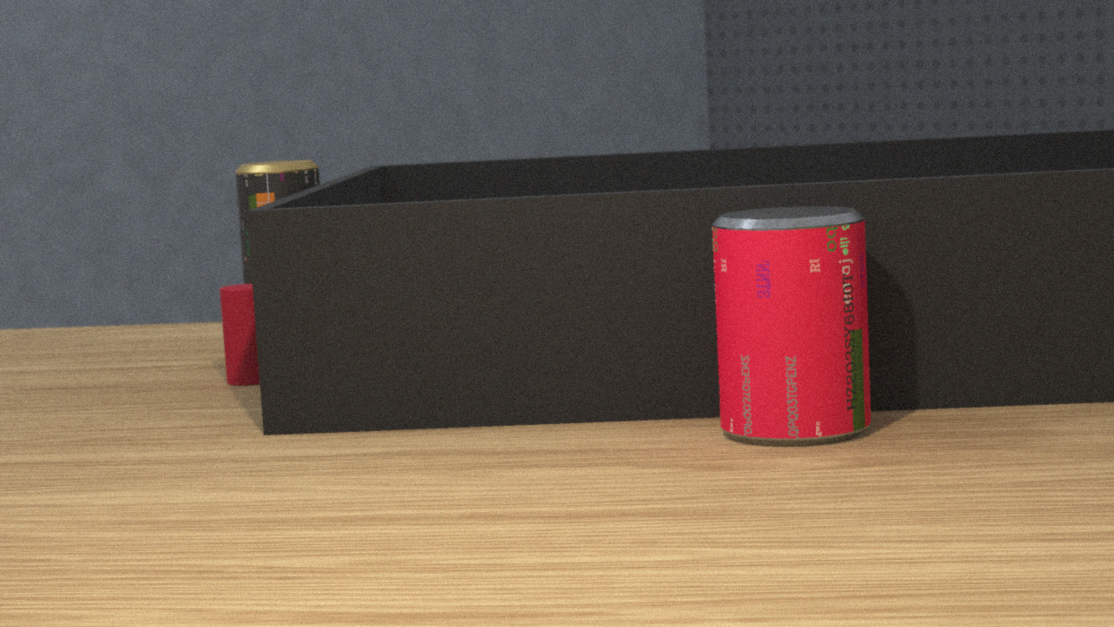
Compare the depth of point (463, 190) and the cylinder @ (239, 334); which is closer to the camera?
The cylinder @ (239, 334).
What is the distance between the camera and the can @ (792, 325)?
35.4 inches.
Need depth of point (1021, 344) from the camera.
38.5 inches.
Q: distance between the cylinder @ (239, 334) and point (1021, 344)?
18.8 inches.
Need the closer of point (888, 9) and point (366, 608) to the camera.
Point (366, 608).
How much distance lies between point (893, 147) and the can @ (792, 325), point to point?
19.2 inches.
